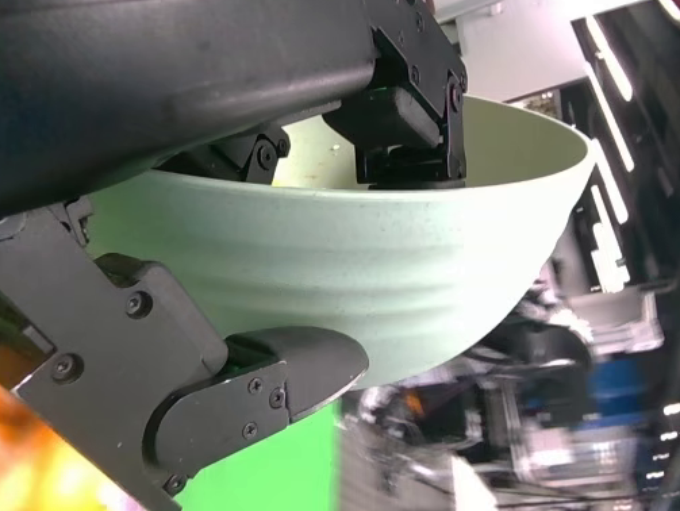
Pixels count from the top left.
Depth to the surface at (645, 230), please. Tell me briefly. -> About 5.28 metres from the camera.
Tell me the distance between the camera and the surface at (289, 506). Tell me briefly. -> Maybe 0.64 metres.
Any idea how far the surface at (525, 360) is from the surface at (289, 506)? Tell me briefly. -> Somewhere around 1.53 metres.
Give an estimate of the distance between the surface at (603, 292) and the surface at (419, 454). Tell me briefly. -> Roughly 2.95 metres in a straight line.
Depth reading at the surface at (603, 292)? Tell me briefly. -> About 5.20 metres from the camera.
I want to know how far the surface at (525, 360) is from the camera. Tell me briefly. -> About 1.97 metres.
